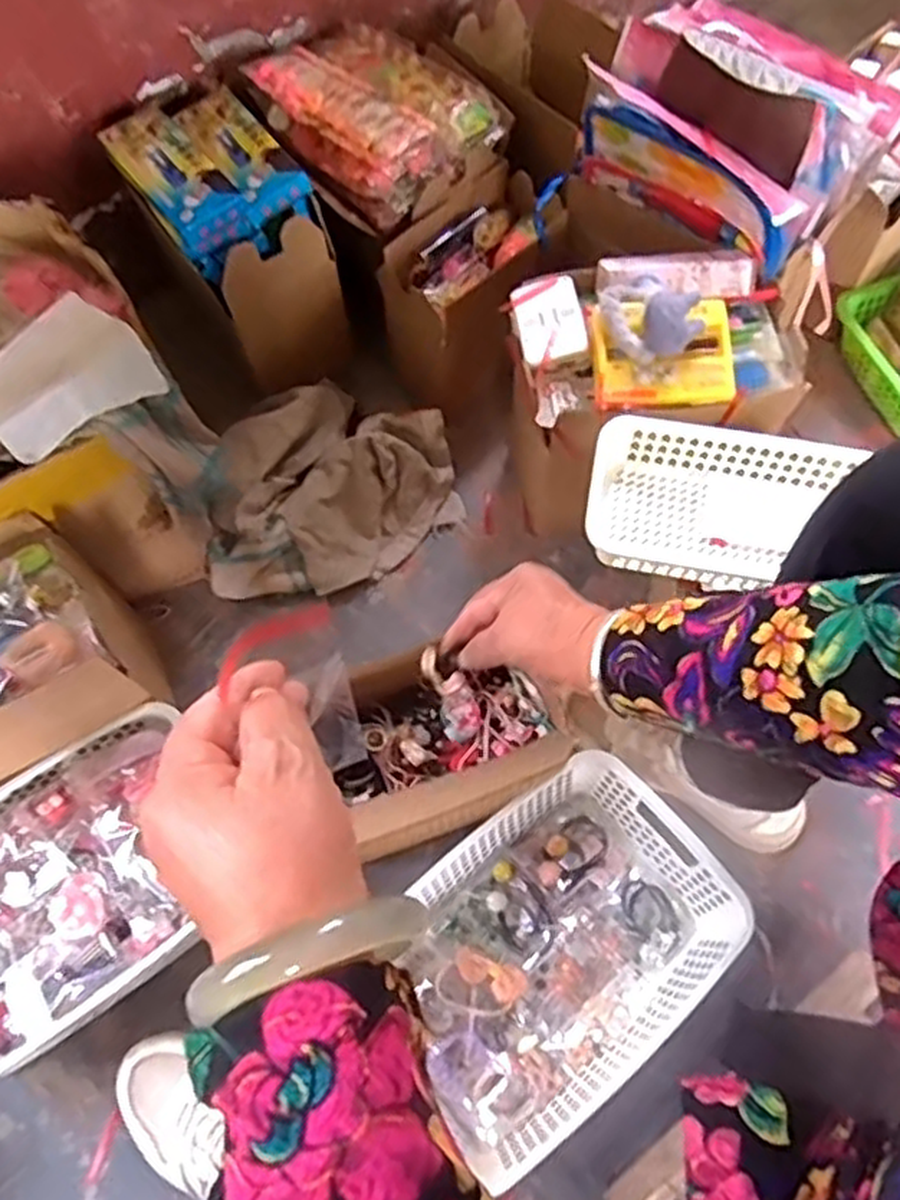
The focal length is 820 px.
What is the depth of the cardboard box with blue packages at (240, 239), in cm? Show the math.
Edge pixels: (155, 98), (341, 378)
True span ≈ 36.5 cm
Span in the image = √((341 − 155)² + (378 − 98)²) = 336 px
Distance from the camera = focal length × true span ÷ span in the image = 820 × 36.5 ÷ 336 = 89.1 cm
